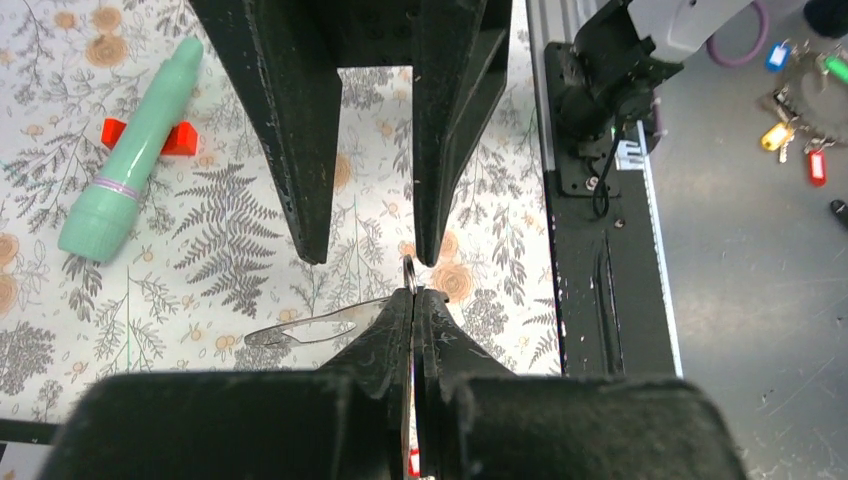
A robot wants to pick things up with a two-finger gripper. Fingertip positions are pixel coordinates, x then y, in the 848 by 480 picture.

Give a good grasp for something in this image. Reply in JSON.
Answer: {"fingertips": [[121, 127], [185, 169]]}

